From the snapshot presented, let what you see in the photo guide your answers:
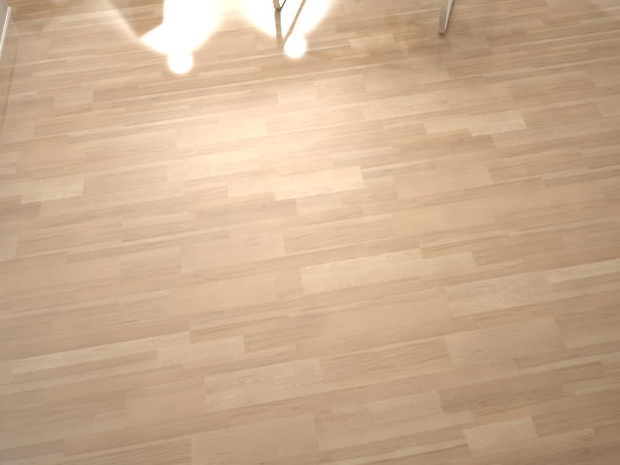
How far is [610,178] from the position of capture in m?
2.39

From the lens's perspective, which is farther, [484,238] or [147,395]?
[484,238]

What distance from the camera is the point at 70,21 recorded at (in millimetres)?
2967

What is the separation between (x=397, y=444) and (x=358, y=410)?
0.41ft

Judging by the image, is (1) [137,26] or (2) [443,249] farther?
(1) [137,26]

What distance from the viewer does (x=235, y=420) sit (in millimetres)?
2024

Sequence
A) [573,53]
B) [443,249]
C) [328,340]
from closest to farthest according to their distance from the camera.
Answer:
[328,340]
[443,249]
[573,53]

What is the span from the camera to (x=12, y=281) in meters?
2.28

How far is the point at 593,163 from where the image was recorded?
243cm

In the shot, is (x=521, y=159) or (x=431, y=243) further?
(x=521, y=159)

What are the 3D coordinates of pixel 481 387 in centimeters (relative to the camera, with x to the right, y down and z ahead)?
(44, 39, 204)

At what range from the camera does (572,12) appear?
9.39 feet

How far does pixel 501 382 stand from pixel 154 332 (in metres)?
0.94

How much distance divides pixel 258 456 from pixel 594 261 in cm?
109

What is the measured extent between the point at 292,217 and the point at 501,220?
0.65 metres

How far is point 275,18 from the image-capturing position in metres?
2.92

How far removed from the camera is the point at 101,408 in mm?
2057

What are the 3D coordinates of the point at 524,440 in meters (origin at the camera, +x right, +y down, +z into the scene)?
(0.52, 0.50, 1.96)

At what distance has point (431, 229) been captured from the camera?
2317mm

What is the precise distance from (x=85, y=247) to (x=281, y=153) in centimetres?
69

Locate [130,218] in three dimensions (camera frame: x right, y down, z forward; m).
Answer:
(-0.57, -0.05, 2.39)

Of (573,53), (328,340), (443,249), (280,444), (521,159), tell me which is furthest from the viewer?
(573,53)

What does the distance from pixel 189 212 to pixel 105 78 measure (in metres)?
0.74
